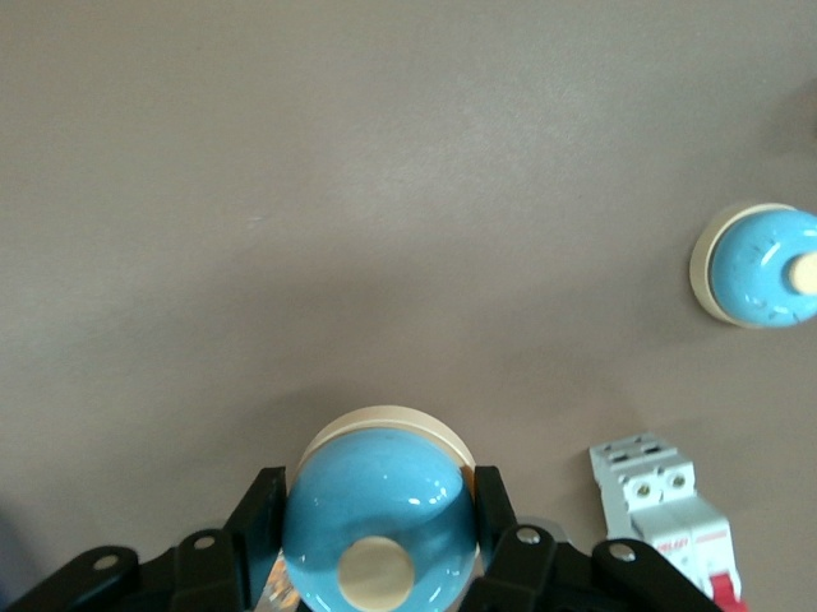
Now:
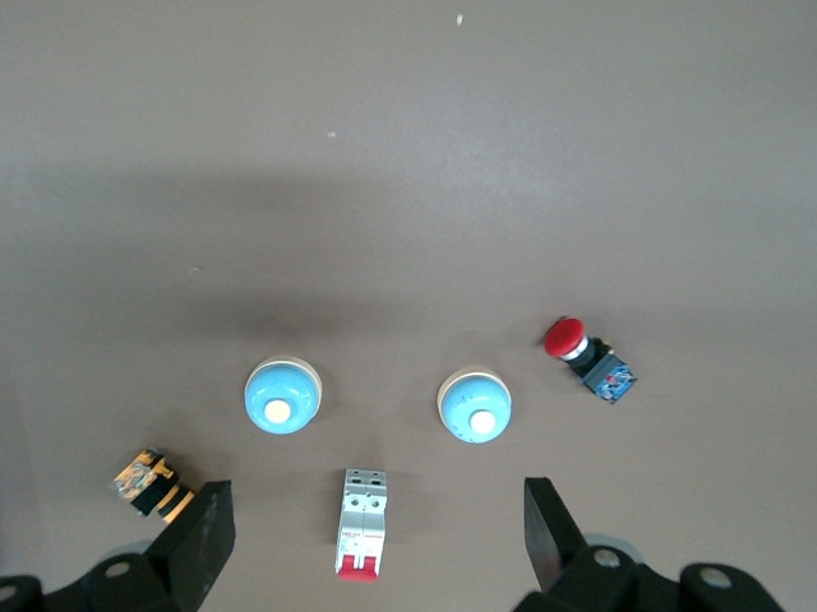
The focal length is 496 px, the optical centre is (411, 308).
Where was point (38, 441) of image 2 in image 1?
hidden
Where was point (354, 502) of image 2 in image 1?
[642, 492]
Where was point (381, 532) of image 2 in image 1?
[719, 523]
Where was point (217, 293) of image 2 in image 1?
[301, 248]
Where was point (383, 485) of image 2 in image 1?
[667, 448]
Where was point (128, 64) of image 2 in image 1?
out of view
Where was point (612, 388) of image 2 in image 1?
out of view
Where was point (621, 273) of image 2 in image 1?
out of view
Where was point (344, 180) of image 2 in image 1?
out of view
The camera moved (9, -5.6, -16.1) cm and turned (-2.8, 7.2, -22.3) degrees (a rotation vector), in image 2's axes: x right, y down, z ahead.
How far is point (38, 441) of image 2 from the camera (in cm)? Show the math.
Match in image 1: hidden, so can't triangulate
Depth ≈ 42.0 cm
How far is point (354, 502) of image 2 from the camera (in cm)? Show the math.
Match in image 1: (642, 492)
Lens distortion: small
With the camera's turn undone = (642, 492) rotated by (2.8, -7.2, 22.3) degrees = (492, 517)
Disparity in x = 492 - 354 = 138 px
Pixels from centre = 492 - 411 = 81 px
Depth = (focal length × move right - pixels from centre × move ahead) / disparity = (496 × 9 - 81 × (-16.1)) / 138 = (4464 - (-1304.1)) / 138 = 5768.1 / 138 = 41.8 cm
